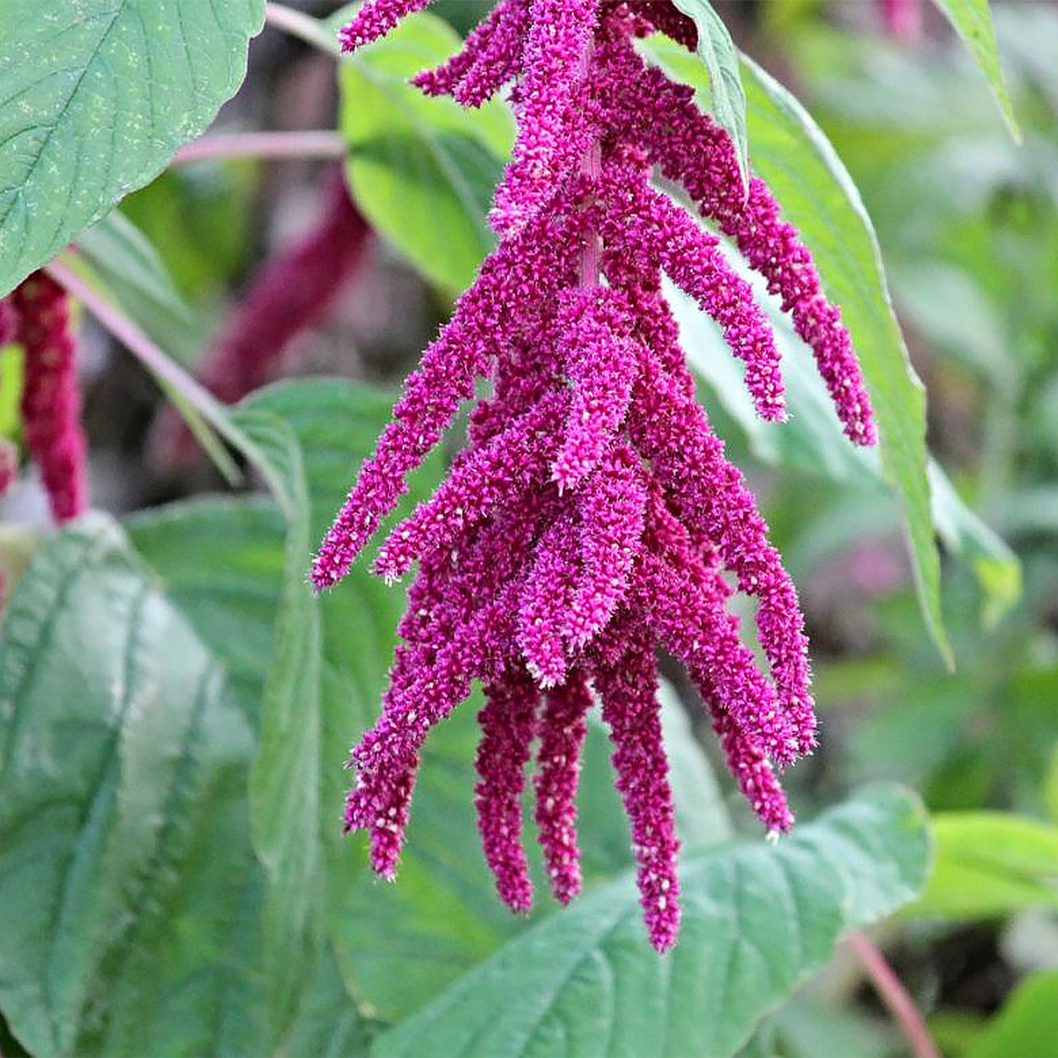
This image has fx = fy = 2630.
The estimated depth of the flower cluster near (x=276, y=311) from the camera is 97.1 cm.
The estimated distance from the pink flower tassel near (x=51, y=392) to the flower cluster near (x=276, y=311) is 25.3 cm.
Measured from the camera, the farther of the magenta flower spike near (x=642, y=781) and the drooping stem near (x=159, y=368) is the drooping stem.
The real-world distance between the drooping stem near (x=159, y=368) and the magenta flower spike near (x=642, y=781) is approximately 23.5 cm.
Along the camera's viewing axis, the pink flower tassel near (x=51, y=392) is 72.5 cm out.
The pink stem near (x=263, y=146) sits 80.1 cm from the camera.
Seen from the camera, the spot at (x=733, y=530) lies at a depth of 53.8 cm.
